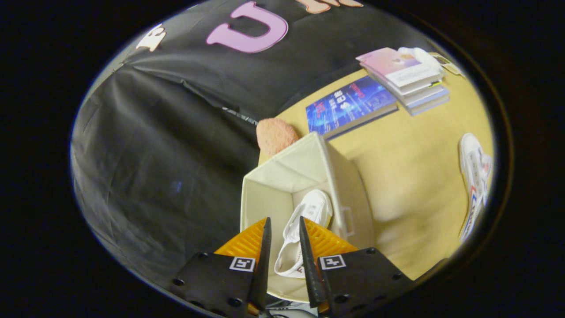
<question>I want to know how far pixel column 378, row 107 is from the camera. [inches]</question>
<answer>10.6 inches</answer>
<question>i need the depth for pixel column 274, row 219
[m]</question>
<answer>0.293 meters</answer>
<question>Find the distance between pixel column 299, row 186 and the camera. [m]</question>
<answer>0.346 meters</answer>
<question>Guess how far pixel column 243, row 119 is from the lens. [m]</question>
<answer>0.799 meters</answer>
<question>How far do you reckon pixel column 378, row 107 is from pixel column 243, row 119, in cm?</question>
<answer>72.8 centimeters</answer>
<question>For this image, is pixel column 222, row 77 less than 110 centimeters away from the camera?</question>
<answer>Yes</answer>
